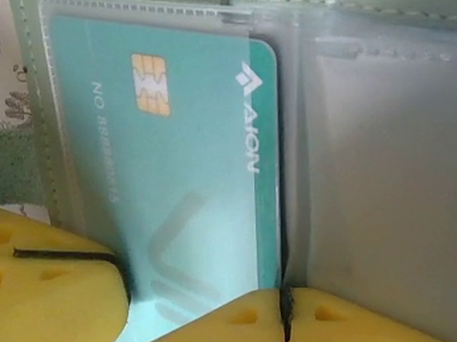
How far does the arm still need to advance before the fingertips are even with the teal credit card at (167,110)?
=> Approximately 0.015 metres.
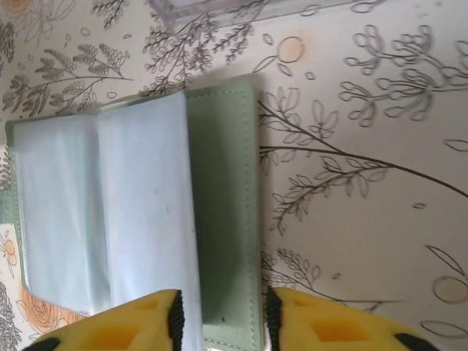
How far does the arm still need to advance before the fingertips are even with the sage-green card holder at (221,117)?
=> Approximately 0.048 metres.
